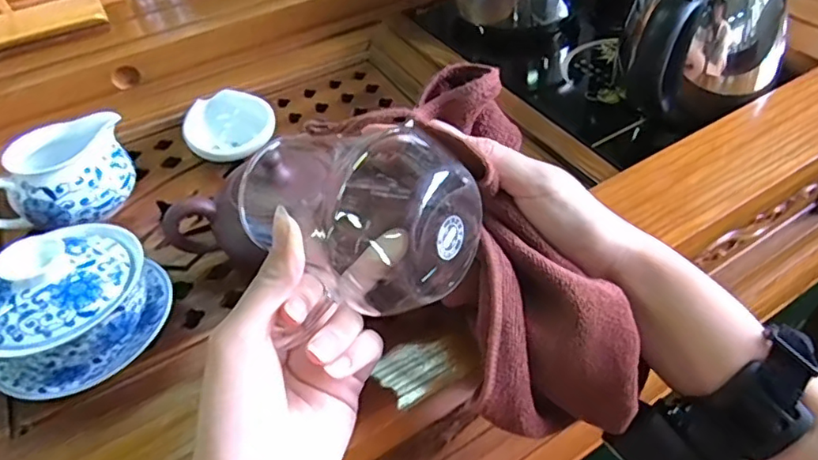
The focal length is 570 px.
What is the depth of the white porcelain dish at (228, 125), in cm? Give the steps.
Edge pixels: (181, 126), (276, 126)
True size ≈ 8.4 cm
Apparent size = 276 − 181 = 95 px
Depth = focal length × true size ÷ apparent size = 570 × 8.4 ÷ 95 = 50.4 cm
